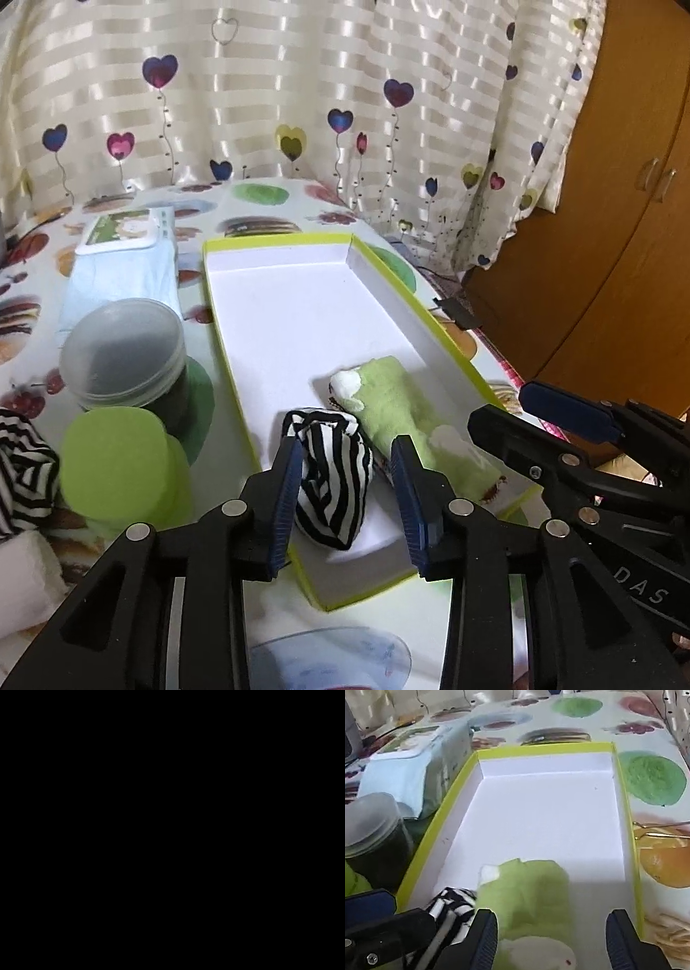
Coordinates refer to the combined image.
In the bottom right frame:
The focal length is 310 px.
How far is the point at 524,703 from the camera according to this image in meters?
0.547

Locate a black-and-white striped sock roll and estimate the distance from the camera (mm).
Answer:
(447,906), 181 mm

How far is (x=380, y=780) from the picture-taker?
0.951 ft

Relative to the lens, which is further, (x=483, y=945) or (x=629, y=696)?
(x=629, y=696)

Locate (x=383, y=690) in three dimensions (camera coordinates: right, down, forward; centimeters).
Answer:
(-32.0, -32.4, 63.6)

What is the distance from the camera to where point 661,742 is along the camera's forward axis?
0.354 metres

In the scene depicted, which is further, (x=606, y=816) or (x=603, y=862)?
(x=606, y=816)

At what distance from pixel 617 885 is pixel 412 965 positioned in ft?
0.474

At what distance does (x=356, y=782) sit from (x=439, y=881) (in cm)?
28.4

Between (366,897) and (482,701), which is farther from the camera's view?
(482,701)

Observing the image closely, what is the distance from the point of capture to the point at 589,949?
0.579 feet

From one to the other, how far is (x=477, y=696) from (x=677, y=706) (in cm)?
40.8

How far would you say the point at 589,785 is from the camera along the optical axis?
0.305 meters

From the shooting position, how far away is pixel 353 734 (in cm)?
48.2

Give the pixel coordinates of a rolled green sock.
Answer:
(532, 936)

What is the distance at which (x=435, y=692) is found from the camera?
1.985 feet

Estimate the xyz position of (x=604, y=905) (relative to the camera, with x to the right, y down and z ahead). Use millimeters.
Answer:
(57, 50, 198)

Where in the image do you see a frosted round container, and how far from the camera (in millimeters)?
(370, 826), 223 millimeters

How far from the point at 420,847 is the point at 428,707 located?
49.7cm

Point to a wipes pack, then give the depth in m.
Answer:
(417, 768), 0.287 m

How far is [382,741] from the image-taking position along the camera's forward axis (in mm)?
548
